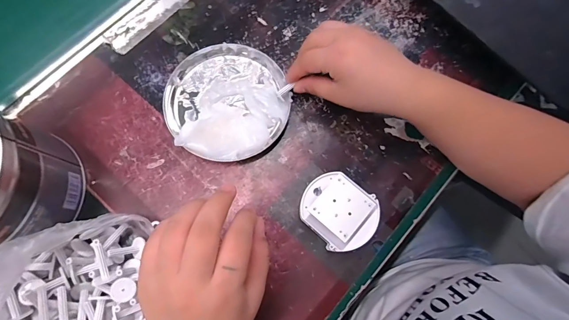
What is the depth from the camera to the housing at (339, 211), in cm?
29.7
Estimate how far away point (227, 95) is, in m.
0.319
